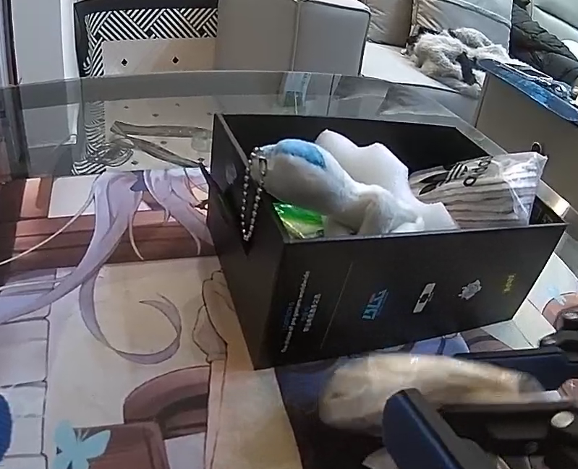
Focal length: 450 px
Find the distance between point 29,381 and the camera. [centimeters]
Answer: About 16.4 centimeters
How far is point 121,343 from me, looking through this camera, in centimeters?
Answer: About 19.4 centimeters
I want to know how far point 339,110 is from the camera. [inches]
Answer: About 24.4 inches
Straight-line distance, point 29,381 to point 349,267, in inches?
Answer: About 5.8 inches
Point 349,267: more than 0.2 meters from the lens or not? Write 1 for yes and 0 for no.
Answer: 0
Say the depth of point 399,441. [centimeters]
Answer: About 10.3 centimeters
